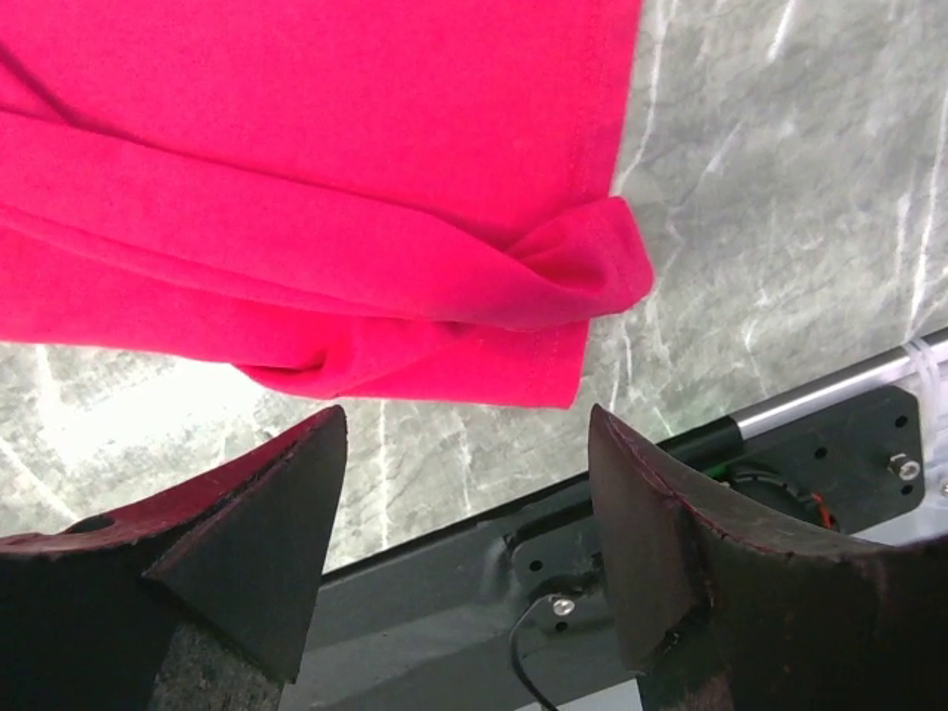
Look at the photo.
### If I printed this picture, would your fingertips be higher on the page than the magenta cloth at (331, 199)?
No.

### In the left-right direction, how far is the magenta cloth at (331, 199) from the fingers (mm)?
50 mm left, roughly.

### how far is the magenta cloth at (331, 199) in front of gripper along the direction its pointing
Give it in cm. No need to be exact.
Close to 9 cm.

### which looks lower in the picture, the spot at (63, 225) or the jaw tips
In the picture, the jaw tips appear lower than the spot at (63, 225).

